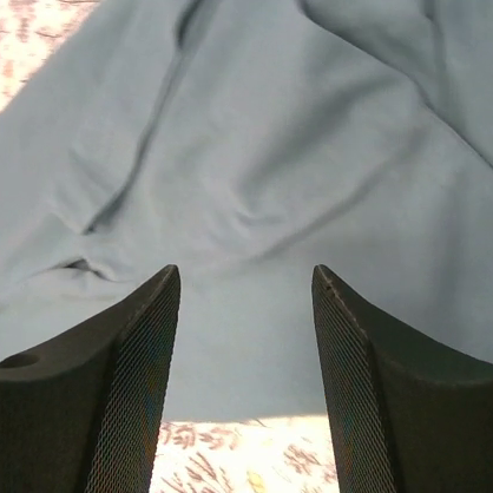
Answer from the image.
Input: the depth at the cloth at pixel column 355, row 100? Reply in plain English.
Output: Around 19.3 centimeters.
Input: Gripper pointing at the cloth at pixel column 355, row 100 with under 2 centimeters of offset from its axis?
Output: no
